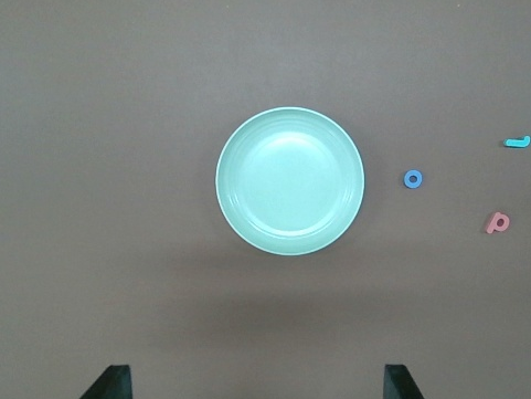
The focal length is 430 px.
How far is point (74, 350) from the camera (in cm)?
63.0
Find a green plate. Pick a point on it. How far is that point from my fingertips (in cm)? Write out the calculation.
Where the fingertips would meet: at (259, 374), depth ≈ 16.4 cm
Green plate: at (290, 168), depth ≈ 58.3 cm
Ahead = object depth − fingertip depth = 58.3 − 16.4 = 41.9 cm
Right of the fingertips ≈ 1.7 cm
Down from the fingertips ≈ -12.2 cm
Distance = √(ahead² + right² + down²) = √(41.9² + 1.7² + (-12.2)²) = 43.7 cm
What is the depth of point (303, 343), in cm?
62.7
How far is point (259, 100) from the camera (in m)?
0.576
